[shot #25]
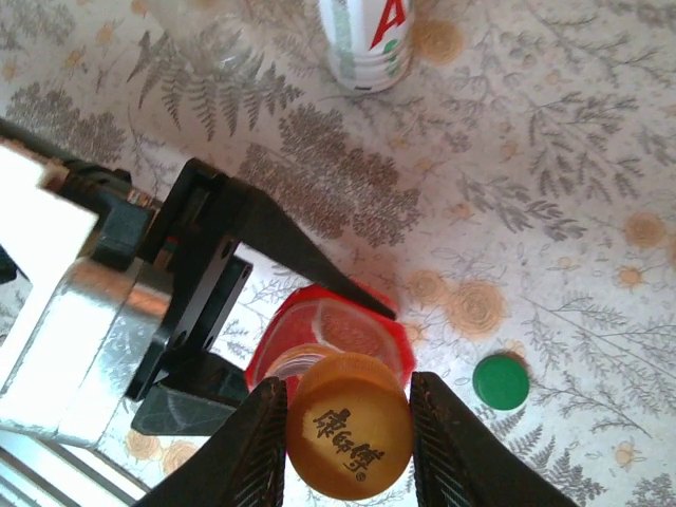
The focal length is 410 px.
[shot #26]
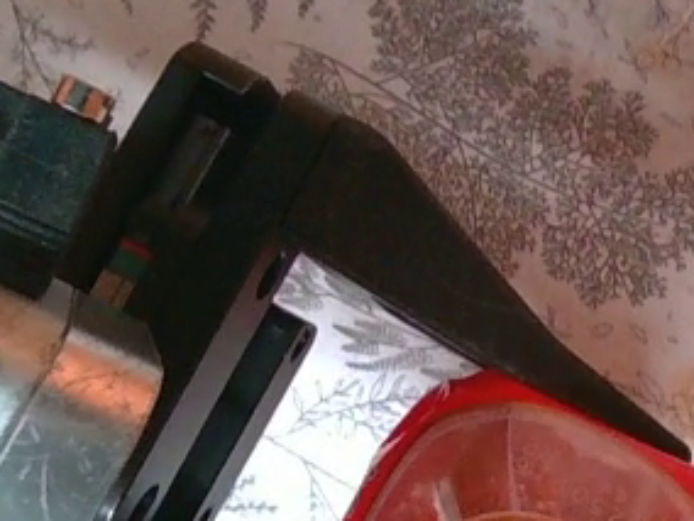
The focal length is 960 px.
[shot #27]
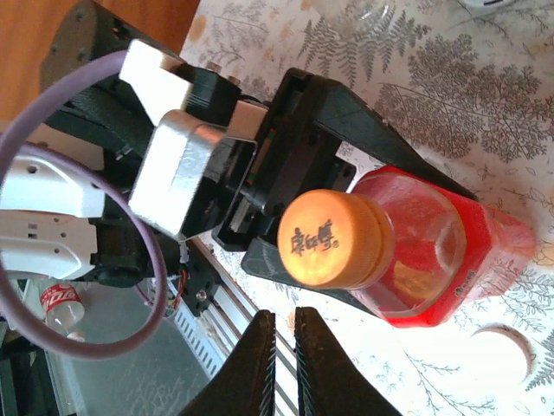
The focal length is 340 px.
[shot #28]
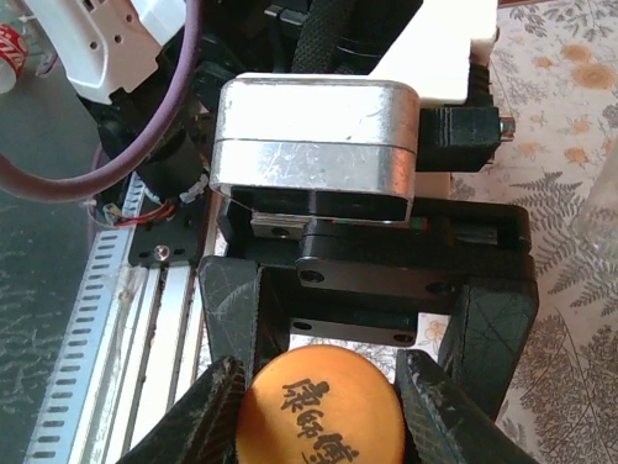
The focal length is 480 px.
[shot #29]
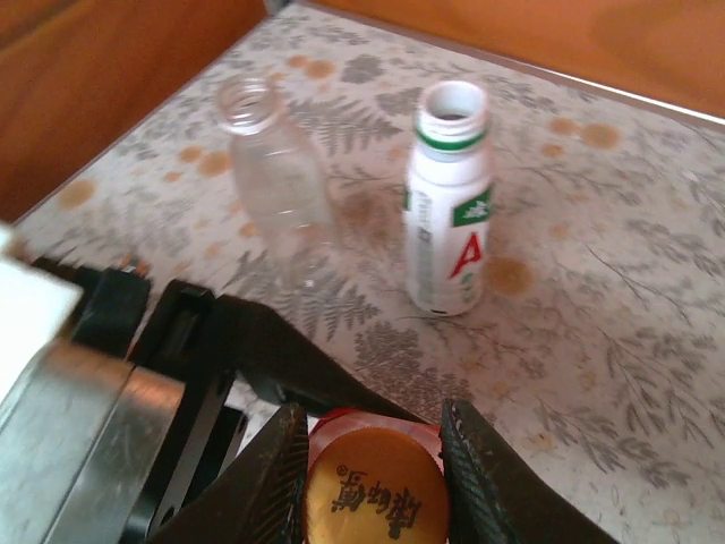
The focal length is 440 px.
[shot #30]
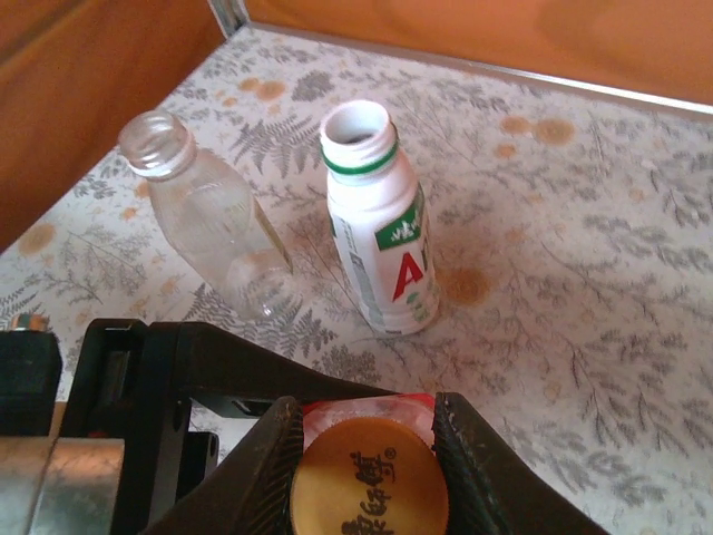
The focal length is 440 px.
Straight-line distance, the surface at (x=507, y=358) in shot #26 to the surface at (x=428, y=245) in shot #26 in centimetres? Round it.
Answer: ~2 centimeters
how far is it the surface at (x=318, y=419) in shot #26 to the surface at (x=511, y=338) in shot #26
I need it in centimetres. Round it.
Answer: ~18 centimeters
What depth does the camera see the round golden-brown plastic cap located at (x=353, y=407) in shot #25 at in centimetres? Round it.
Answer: ~9 centimeters
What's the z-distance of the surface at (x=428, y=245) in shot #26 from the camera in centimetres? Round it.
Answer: ~14 centimeters
